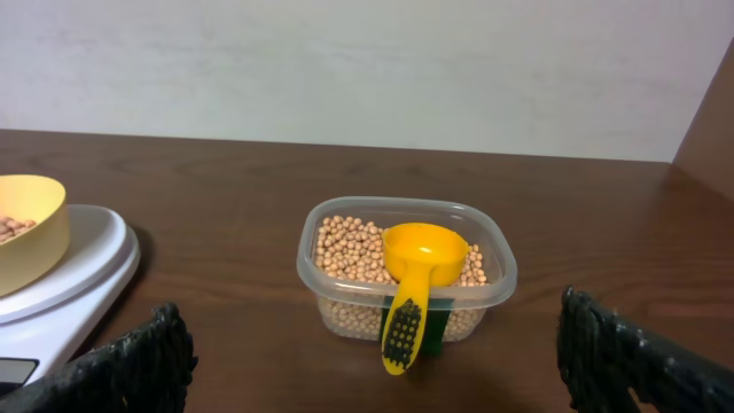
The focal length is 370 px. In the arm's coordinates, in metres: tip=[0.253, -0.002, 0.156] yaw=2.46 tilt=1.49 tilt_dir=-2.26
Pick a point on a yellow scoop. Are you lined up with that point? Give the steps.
Yellow scoop: pixel (427, 250)
Spot straight below the gripper: below the image
Offset right in the image ≈ 0.057 m
Offset up in the image ≈ 0.179 m
Image right, in the arm's axes = (cos(yaw), sin(yaw)) = (cos(2.46), sin(2.46)) = (-0.777, 0.630)
Image up, in the arm's axes = (-sin(yaw), cos(yaw)) = (-0.630, -0.777)
Move = offset right × image right + offset up × image up = 0.057 × (-0.777, 0.630) + 0.179 × (-0.630, -0.777) = (-0.157, -0.103) m
New position = tip + move = (0.253, -0.002) + (-0.157, -0.103) = (0.096, -0.105) m
Length of the move = √((-0.157)² + (-0.103)²) = 0.188 m
Lined up (within 0.02 m)? 0.188 ≥ 0.02, so no
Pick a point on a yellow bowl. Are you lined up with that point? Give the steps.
Yellow bowl: pixel (31, 194)
Spot straight below the gripper: below the image
Offset right in the image ≈ -0.274 m
Offset up in the image ≈ 0.206 m
Image right, in the arm's axes = (cos(yaw), sin(yaw)) = (cos(2.46), sin(2.46)) = (-0.777, 0.630)
Image up, in the arm's axes = (-sin(yaw), cos(yaw)) = (-0.630, -0.777)
Move = offset right × image right + offset up × image up = -0.274 × (-0.777, 0.630) + 0.206 × (-0.630, -0.777) = (0.083, -0.333) m
New position = tip + move = (0.253, -0.002) + (0.083, -0.333) = (0.336, -0.335) m
Length of the move = √(0.083² + (-0.333)²) = 0.343 m
Lined up (within 0.02 m)? 0.343 ≥ 0.02, so no
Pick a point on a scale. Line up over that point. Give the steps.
Scale: pixel (52, 311)
Spot straight below the gripper: below the image
Offset right in the image ≈ -0.220 m
Offset up in the image ≈ 0.130 m
Image right, in the arm's axes = (cos(yaw), sin(yaw)) = (cos(2.46), sin(2.46)) = (-0.777, 0.630)
Image up, in the arm's axes = (-sin(yaw), cos(yaw)) = (-0.630, -0.777)
Move = offset right × image right + offset up × image up = -0.220 × (-0.777, 0.630) + 0.130 × (-0.630, -0.777) = (0.089, -0.240) m
New position = tip + move = (0.253, -0.002) + (0.089, -0.240) = (0.342, -0.242) m
Length of the move = √(0.089² + (-0.240)²) = 0.256 m
Lined up before moving (within 0.02 m)? 0.256 ≥ 0.02, so no
